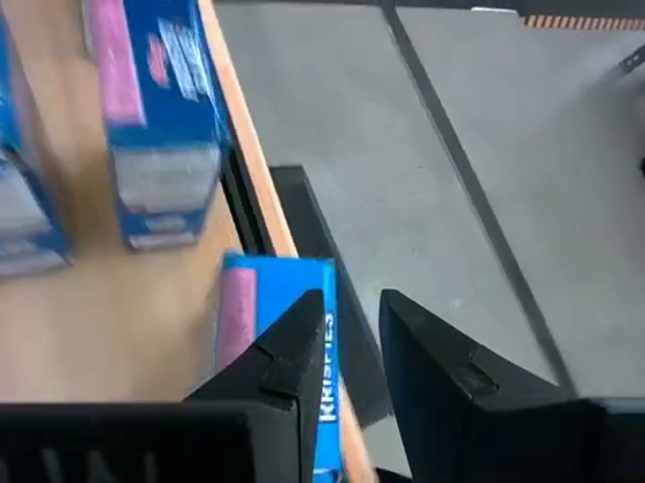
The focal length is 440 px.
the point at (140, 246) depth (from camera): 0.23 metres.
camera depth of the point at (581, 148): 1.87 metres.
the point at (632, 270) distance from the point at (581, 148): 0.55 metres.
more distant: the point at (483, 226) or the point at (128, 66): The point at (483, 226).
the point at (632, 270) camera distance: 1.71 metres.
